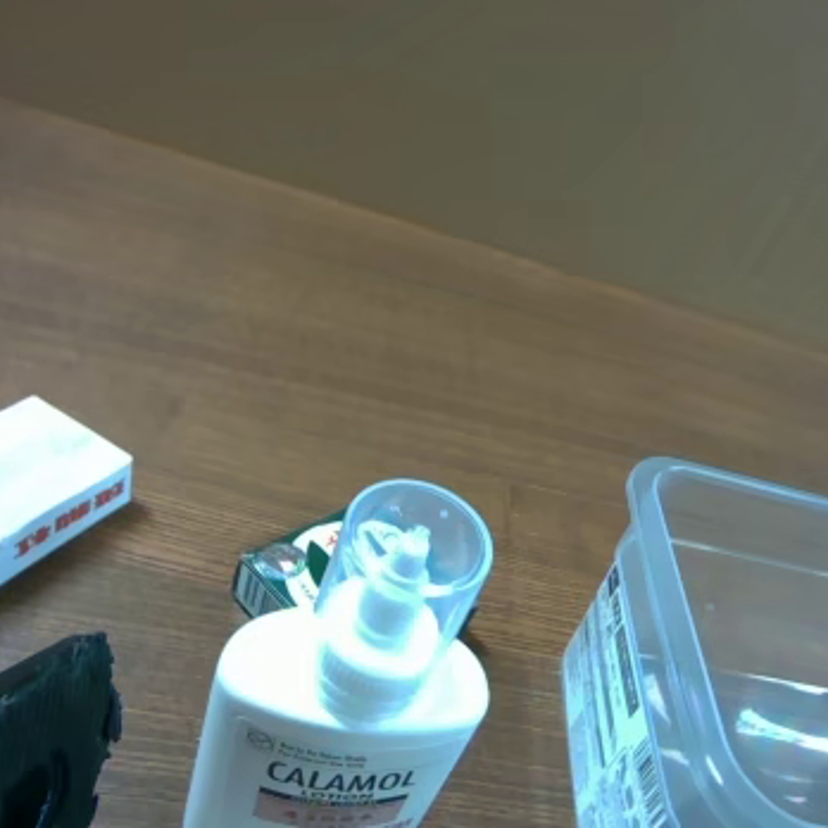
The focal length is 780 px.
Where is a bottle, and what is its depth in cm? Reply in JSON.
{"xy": [350, 693], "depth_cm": 15.3}
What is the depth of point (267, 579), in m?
0.270
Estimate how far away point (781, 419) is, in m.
0.549
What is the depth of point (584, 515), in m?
0.392
